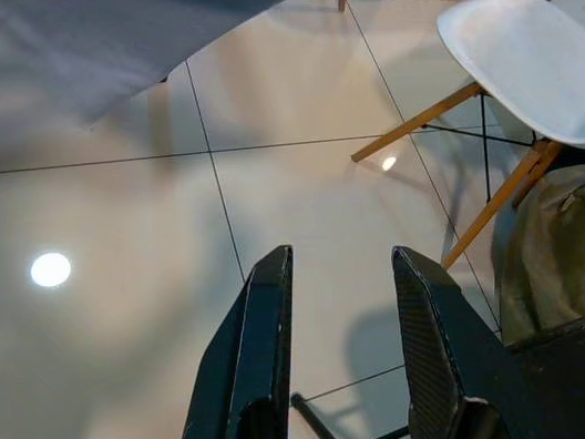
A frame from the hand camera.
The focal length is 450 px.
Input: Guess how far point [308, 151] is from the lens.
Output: 1024 millimetres
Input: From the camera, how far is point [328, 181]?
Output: 1005 millimetres
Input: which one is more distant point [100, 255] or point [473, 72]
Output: Point [100, 255]
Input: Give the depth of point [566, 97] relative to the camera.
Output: 781 millimetres
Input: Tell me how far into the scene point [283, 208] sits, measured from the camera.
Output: 954 millimetres
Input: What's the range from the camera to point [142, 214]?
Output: 878 millimetres
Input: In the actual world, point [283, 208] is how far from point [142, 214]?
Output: 282 millimetres
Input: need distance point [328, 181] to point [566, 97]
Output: 490 millimetres
